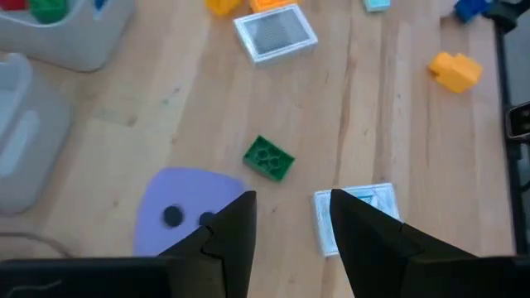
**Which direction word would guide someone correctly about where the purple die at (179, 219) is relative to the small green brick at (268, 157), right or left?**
Left.

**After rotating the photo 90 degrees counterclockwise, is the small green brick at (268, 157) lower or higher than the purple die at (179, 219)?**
Higher.

